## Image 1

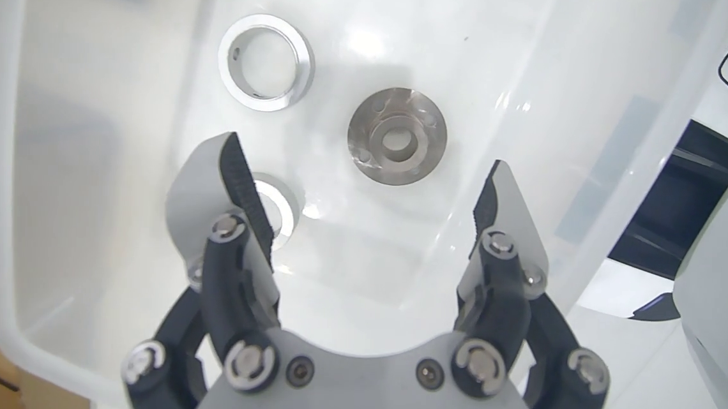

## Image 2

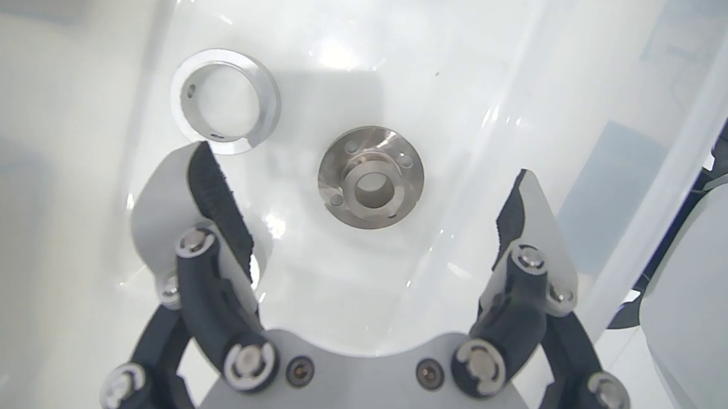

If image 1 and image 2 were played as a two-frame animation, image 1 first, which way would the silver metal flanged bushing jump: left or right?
right
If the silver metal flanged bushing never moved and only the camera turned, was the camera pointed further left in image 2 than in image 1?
yes
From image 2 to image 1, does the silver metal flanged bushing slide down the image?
no
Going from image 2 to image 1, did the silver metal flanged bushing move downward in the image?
no
